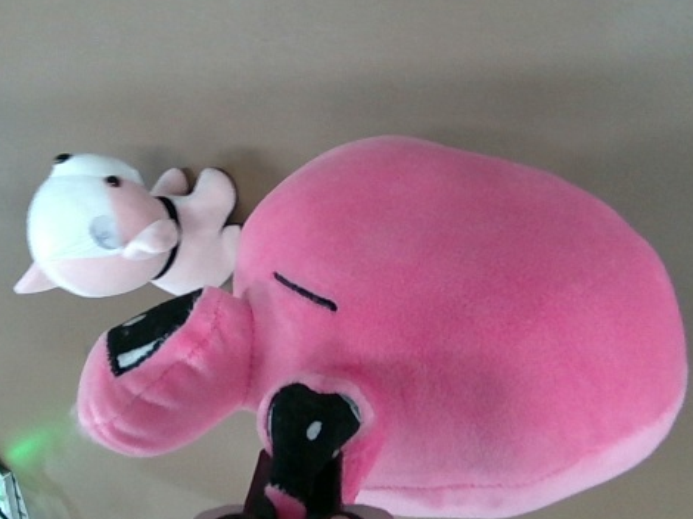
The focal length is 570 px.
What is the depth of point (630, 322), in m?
0.191
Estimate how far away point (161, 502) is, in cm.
79.2
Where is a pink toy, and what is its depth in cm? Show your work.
Location: (487, 325)
Edges: (125, 324), (681, 330)
Size in pixels = sqrt((681 - 125)^2 + (330 - 324)^2) = 556 px
Physical size ≈ 19.3 cm
Distance = focal length * physical size / size in pixels = 570 * 19.3 / 556 = 19.8 cm
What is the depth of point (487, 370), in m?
0.177
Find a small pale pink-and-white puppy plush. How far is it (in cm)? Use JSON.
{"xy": [106, 236], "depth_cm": 41.1}
